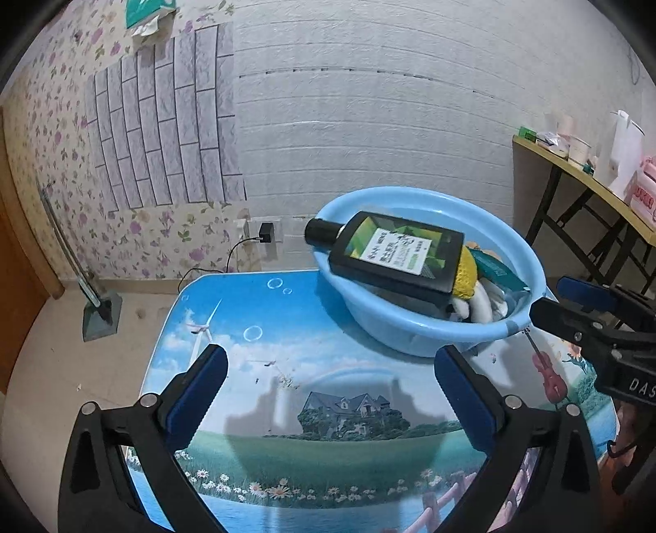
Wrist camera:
The depth gap between the spot at (272, 425) and the farther spot at (247, 205) is 598 millimeters.
The nearer to the camera, of the spot at (287, 466) and the spot at (324, 101), is the spot at (287, 466).
The 3D distance between the spot at (339, 130) and the spot at (272, 425) comes to 704 millimeters.
The vector from the spot at (213, 176) to the spot at (324, 101) has a length of 417 millimeters.
